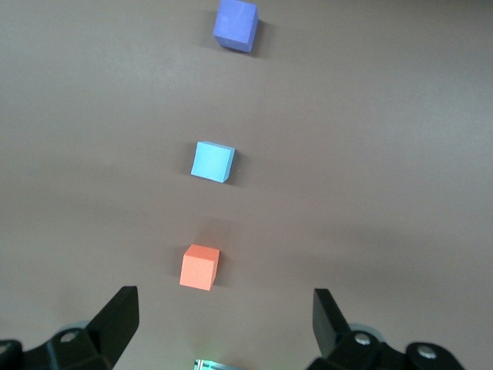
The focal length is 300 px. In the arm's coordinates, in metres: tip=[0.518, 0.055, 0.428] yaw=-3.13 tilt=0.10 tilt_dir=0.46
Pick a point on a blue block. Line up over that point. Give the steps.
Blue block: pixel (212, 161)
Where the gripper would land: (259, 181)
Gap right in the picture ~ -0.080 m
Gap up in the picture ~ 0.045 m
Picture right, in the arm's axes = (cos(yaw), sin(yaw)) = (cos(-3.13), sin(-3.13)) = (-1.000, -0.012)
Picture up, in the arm's axes = (-sin(yaw), cos(yaw)) = (0.012, -1.000)
Move = gap right * picture right + gap up * picture up = -0.080 * (-1.000, -0.012) + 0.045 * (0.012, -1.000) = (0.081, -0.044) m
New position = tip + move = (0.518, 0.055) + (0.081, -0.044) = (0.599, 0.011) m
Distance to move = sqrt(0.081**2 + (-0.044)**2) = 0.092 m
Already lined up (within 0.02 m)? 0.092 >= 0.02, so no
